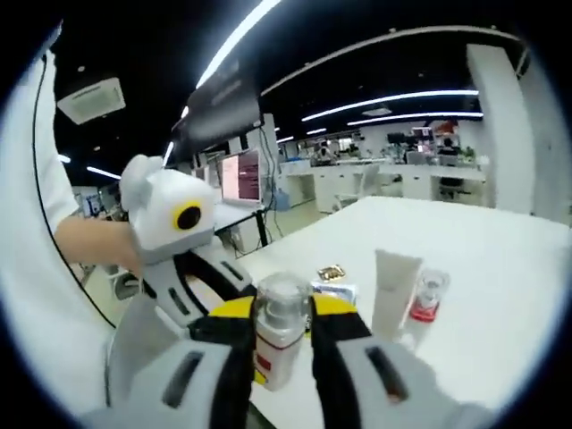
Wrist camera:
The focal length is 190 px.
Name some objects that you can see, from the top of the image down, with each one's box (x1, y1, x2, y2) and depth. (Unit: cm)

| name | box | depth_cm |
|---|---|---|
| computer monitor | [412, 127, 433, 141] | 344.8 |
| computer monitor | [387, 132, 406, 144] | 419.6 |
| computer monitor | [219, 149, 261, 203] | 80.7 |
| office chair | [333, 164, 379, 212] | 188.6 |
| white cabinet | [332, 170, 359, 195] | 264.1 |
| white cabinet | [314, 172, 336, 213] | 297.3 |
| white cabinet | [402, 173, 434, 200] | 186.6 |
| blue water jug | [275, 188, 290, 211] | 373.8 |
| gold foil packet | [317, 265, 345, 282] | 46.9 |
| white squeeze tube | [255, 273, 312, 391] | 9.4 |

